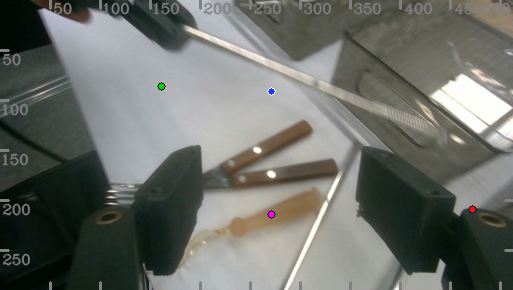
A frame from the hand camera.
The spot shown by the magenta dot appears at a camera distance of 8 in.
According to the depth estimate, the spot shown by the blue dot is 12 in from the camera.
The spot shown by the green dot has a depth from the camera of 12 in.
